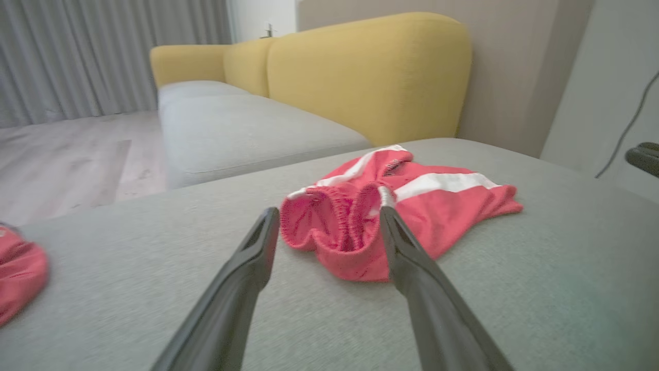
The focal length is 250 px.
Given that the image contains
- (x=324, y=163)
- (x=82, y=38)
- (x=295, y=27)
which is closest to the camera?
(x=324, y=163)

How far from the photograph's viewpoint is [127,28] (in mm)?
2592

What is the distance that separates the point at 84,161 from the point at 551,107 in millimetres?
2385

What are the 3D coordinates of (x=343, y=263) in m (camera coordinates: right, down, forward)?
(0.011, 0.052, 0.198)

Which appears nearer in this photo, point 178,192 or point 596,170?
point 178,192

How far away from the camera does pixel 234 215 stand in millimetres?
304

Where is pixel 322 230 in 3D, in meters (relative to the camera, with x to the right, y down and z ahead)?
(-0.008, 0.036, 0.269)

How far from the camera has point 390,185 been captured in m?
0.306

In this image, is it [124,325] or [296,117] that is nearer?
[124,325]

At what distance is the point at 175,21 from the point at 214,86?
1.804m

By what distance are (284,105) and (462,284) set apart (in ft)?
3.694

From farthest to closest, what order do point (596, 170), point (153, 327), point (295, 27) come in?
1. point (295, 27)
2. point (596, 170)
3. point (153, 327)

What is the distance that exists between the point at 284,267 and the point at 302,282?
2.4cm

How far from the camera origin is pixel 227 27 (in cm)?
308.7

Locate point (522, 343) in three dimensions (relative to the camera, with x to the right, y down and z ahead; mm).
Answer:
(149, 114, 187)

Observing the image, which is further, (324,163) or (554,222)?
(324,163)

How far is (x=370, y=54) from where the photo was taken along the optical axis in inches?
30.19

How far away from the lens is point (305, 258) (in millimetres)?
239

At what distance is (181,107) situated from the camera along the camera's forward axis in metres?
1.122

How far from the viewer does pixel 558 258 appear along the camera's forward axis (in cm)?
26.0

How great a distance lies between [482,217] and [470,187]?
0.053 metres

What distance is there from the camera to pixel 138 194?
3.783 feet

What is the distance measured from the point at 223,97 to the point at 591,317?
1487 millimetres
